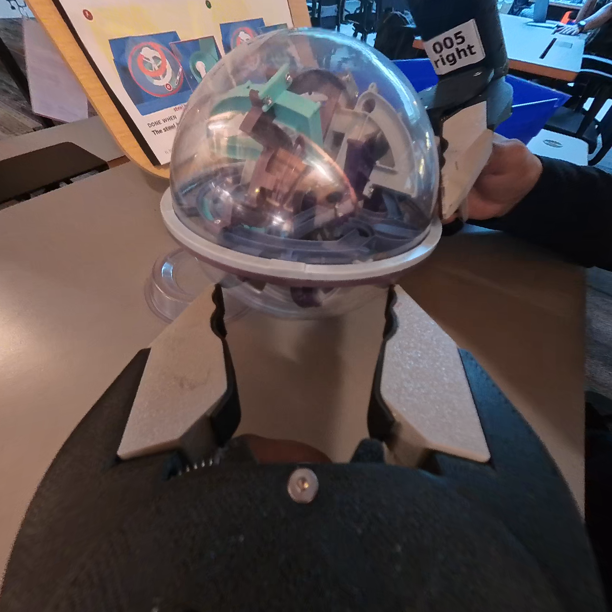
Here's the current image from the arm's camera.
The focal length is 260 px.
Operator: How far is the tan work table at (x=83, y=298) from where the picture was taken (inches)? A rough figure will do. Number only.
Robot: 9
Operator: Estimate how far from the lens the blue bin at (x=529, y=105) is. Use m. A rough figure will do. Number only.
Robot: 0.33
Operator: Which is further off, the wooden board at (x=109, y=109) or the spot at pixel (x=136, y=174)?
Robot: spot at pixel (x=136, y=174)
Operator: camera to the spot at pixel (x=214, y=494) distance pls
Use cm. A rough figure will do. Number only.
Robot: 5
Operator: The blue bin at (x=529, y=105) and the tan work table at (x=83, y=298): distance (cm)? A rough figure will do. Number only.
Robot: 56
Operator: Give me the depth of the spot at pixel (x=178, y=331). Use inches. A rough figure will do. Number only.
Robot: 4
